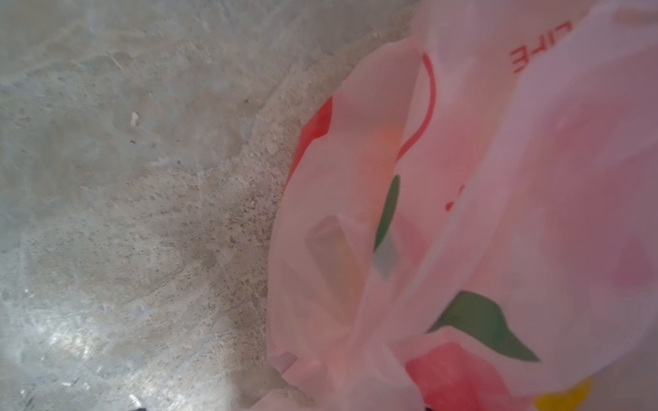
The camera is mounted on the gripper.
what depth is the point at (198,93) at
a) 13 cm
b) 7 cm
a) 13 cm
what depth is the point at (52,138) at
a) 11 cm
b) 17 cm
a) 11 cm
what depth is the point at (198,199) at
a) 13 cm
b) 9 cm
a) 13 cm
what depth is the point at (108,105) at
a) 12 cm
b) 6 cm
a) 12 cm
what depth is the point at (181,325) at
a) 9 cm
b) 6 cm
c) 13 cm
c) 13 cm
